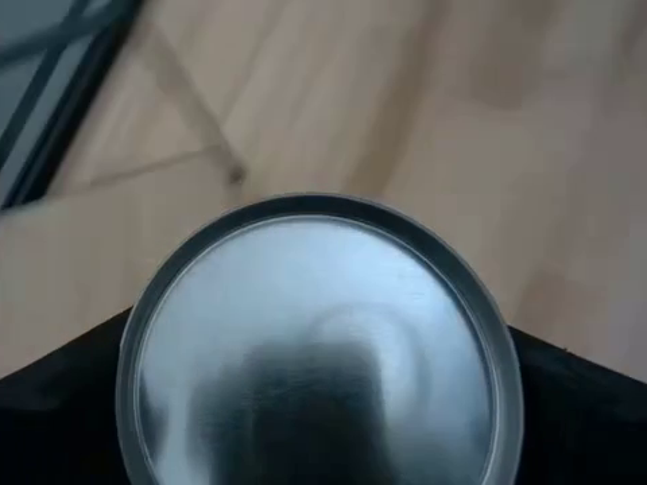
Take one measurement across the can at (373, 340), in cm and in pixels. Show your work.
True span ≈ 7.0 cm
Opposite edges: (123, 340), (510, 340)
Apparent span = 510 − 123 = 387 px
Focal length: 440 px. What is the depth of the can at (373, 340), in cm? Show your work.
Depth = focal length × true span / apparent span = 440 × 7.0 / 387 = 8.0 cm
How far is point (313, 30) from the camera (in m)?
0.368
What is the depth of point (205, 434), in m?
0.080
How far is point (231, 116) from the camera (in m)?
0.366
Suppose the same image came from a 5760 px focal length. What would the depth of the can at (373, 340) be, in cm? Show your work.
Depth = focal length × true span / apparent span = 5760 × 7.0 / 387 = 104.2 cm
